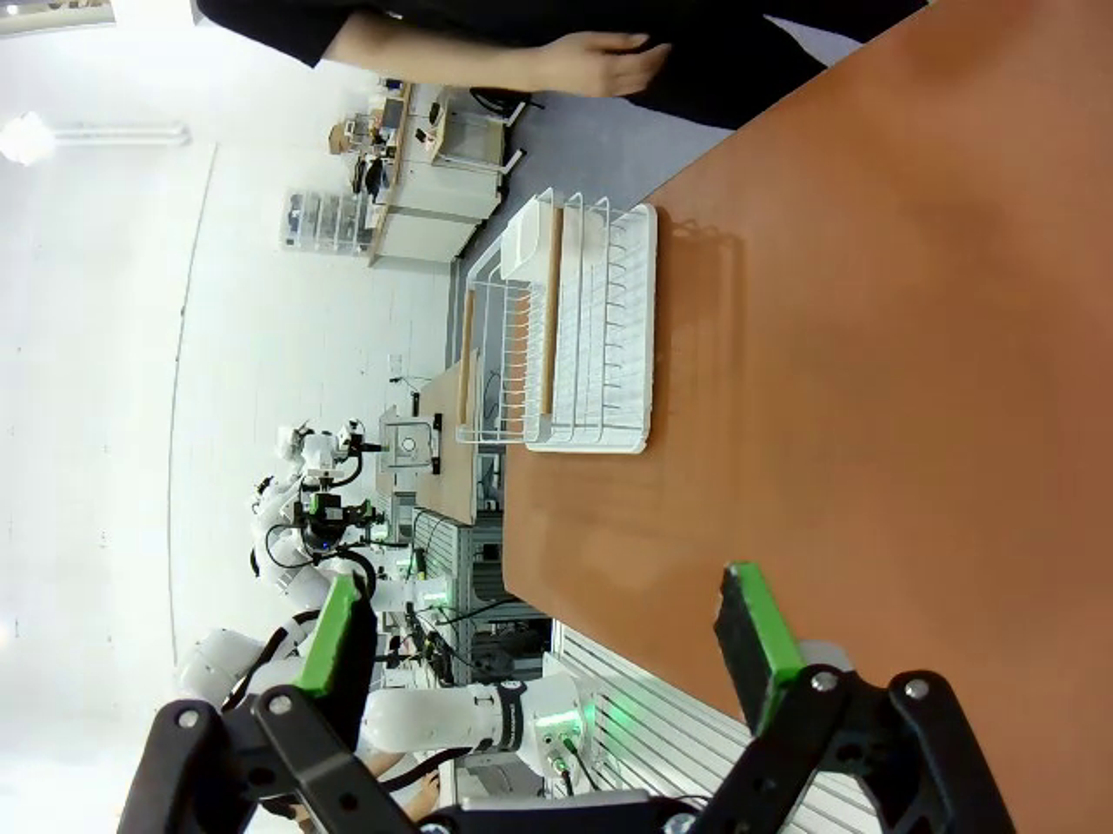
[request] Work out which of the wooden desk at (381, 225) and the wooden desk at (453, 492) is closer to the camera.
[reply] the wooden desk at (453, 492)
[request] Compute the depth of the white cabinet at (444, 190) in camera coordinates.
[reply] 320.4 centimeters
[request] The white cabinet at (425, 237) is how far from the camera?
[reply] 341.6 centimeters
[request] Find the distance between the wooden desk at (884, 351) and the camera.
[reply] 43.5 centimeters
